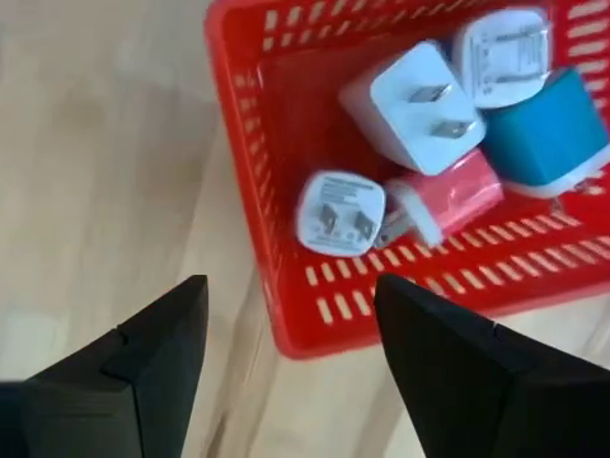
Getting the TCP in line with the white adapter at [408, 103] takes 3.7 cm right and 4.5 cm up.
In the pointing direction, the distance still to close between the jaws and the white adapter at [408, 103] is 4.4 cm.
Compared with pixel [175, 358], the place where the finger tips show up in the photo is higher.
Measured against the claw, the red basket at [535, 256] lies right.
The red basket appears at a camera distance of 15.9 cm.
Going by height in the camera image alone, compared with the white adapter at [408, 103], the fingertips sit lower.
